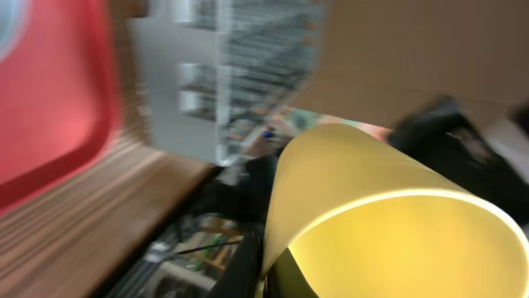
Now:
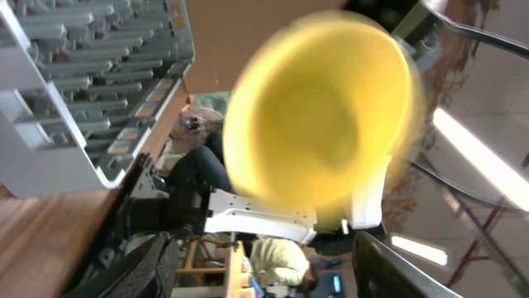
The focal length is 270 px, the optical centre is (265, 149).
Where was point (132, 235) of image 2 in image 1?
[208, 212]
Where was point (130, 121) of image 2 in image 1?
[249, 114]
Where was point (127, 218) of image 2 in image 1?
[211, 197]
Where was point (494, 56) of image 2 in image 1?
out of view
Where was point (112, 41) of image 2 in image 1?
[258, 43]
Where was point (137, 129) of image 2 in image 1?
[253, 123]
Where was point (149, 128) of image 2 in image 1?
[258, 125]
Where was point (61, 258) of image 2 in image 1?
[155, 207]
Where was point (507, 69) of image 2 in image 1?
out of view
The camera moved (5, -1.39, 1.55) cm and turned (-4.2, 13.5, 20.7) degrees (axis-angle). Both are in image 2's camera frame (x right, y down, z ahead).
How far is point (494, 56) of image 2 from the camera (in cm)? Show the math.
Same point in image 1: out of view, so can't triangulate
Depth by eye ≈ 218.6 cm
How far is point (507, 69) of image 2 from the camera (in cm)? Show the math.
Same point in image 1: out of view, so can't triangulate
Depth by eye ≈ 217.3 cm
